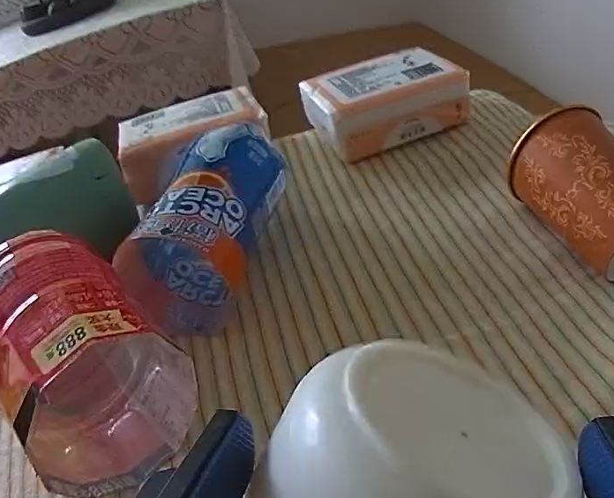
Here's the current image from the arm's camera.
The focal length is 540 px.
How far is the striped tablecloth located at (459,288) from me, looking through this camera? In centimetres, please. Return JSON.
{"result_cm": 28.0}
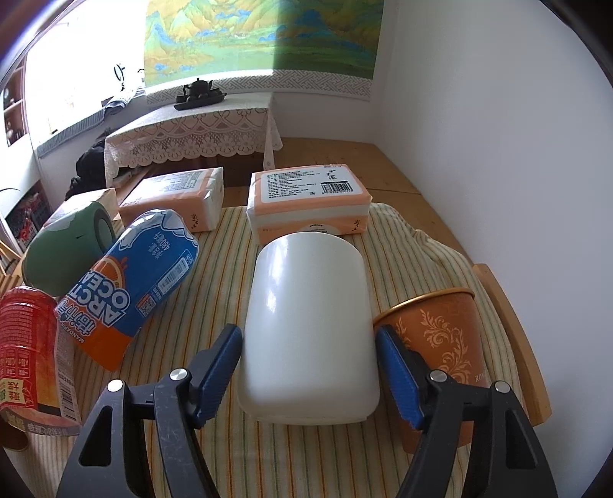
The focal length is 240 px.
How far is the striped cloth located at (214,268) from me, looking through this camera? In centimetres, please. Return JSON.
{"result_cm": 20.5}
